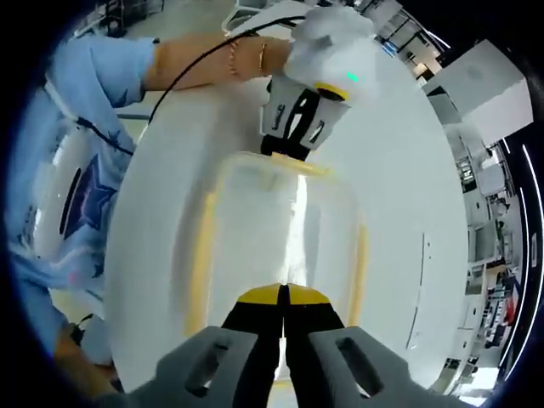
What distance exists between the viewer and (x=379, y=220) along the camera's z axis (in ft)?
0.926

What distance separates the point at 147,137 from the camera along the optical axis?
0.604ft

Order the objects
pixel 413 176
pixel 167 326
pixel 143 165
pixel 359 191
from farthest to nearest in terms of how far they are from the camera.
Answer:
pixel 413 176
pixel 359 191
pixel 143 165
pixel 167 326

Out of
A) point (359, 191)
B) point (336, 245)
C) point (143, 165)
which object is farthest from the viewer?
point (359, 191)

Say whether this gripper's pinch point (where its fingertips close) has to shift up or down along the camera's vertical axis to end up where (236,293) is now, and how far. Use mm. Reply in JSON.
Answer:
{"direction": "down", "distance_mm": 43}

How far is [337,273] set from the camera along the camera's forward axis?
0.232 meters

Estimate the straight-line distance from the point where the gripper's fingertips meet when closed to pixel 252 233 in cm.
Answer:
9.5

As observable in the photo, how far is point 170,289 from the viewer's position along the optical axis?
15.8 cm

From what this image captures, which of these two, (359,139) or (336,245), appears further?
(359,139)

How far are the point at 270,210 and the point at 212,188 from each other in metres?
0.076

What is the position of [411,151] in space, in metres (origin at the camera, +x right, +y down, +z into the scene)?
(0.373, -0.160, 0.399)

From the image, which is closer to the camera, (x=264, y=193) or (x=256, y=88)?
(x=264, y=193)

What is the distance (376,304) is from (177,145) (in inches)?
15.50

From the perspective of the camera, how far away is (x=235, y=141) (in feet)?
0.741

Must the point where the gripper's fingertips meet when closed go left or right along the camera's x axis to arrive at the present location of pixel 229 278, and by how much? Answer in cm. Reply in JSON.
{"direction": "left", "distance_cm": 7.0}

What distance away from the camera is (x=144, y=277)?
0.491ft

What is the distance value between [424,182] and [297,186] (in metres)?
0.416

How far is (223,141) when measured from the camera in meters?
0.220

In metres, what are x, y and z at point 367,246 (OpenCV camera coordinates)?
(0.137, 0.062, 0.260)

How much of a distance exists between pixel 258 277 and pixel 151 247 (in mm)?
132

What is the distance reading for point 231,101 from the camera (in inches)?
9.42

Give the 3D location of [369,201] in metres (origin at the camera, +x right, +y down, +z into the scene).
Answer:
(0.150, -0.011, 0.283)

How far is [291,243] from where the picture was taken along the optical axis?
0.220 meters

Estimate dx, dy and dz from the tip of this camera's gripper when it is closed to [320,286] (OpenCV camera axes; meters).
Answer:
(0.040, 0.051, 0.091)

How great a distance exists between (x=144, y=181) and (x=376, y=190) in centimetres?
36.6

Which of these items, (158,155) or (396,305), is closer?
(158,155)

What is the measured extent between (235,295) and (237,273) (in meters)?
0.027
